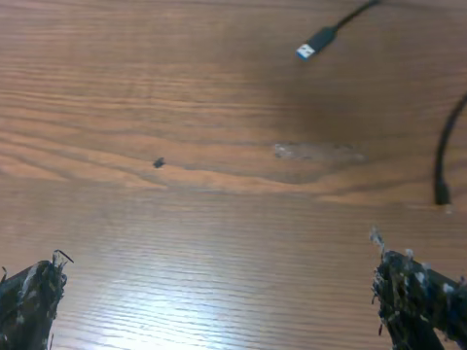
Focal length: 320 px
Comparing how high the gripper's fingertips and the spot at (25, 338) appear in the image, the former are higher.
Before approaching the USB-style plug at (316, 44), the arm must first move 10.0 centimeters to the right and 5.9 centimeters up.
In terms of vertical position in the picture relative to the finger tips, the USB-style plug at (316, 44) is further up.
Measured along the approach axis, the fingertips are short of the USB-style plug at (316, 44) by 25.4 centimeters.
